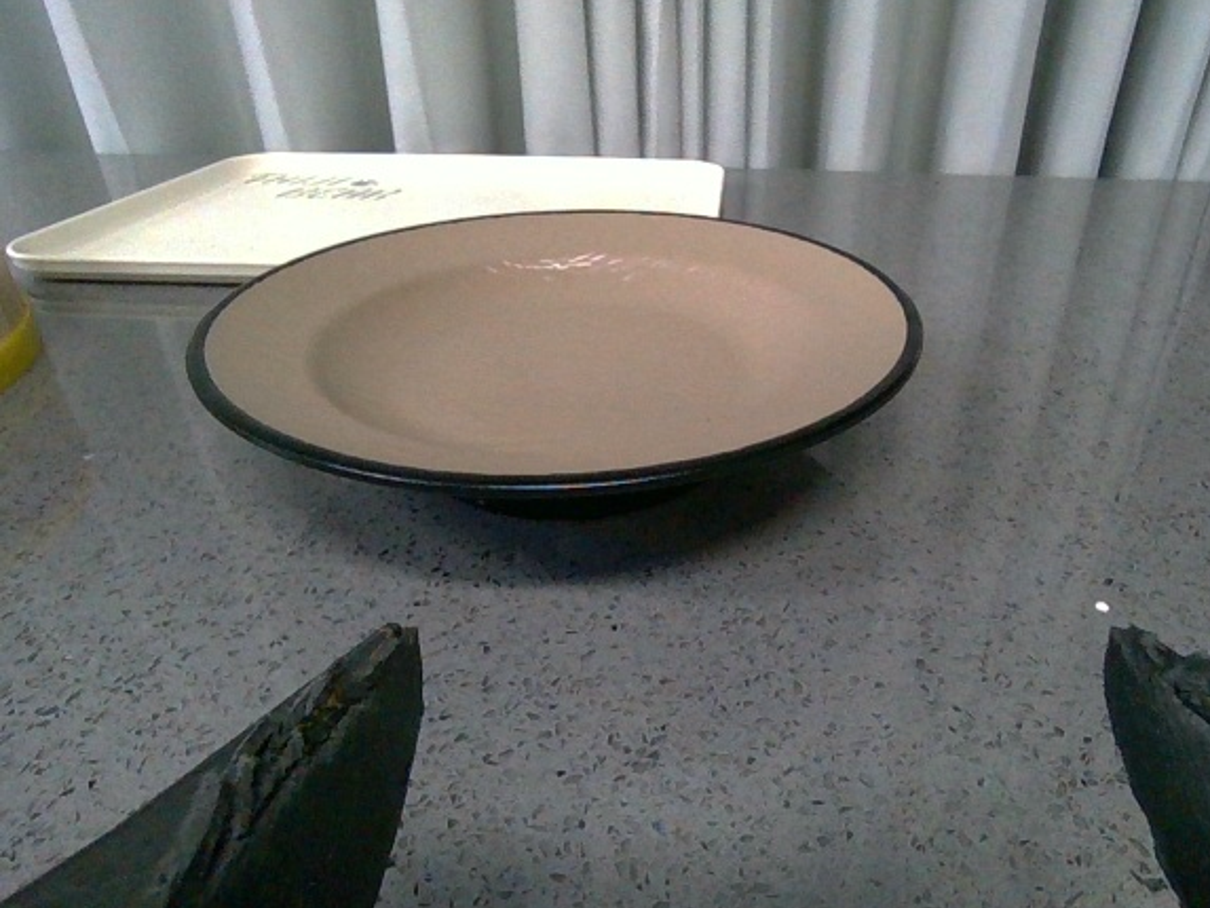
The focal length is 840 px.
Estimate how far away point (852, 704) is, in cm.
18.9
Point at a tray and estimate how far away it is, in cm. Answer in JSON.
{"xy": [360, 210], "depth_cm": 55.1}
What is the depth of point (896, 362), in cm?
23.3
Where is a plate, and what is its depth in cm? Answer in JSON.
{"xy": [562, 334], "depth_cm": 32.4}
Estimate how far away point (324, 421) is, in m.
0.218
